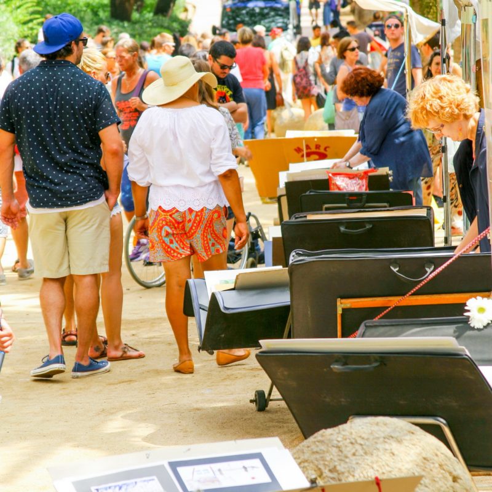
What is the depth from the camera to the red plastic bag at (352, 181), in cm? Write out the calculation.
Opposite edges: (327, 174), (376, 171)
True size parallel to the image plane ≈ 31.9 cm
Apparent size = sqrt((376 - 327)^2 + (174 - 171)^2) = 49 px
Focal length ≈ 1840 px
Distance = focal length * true size / apparent size = 1840 * 31.9 / 49 = 1197.9 cm
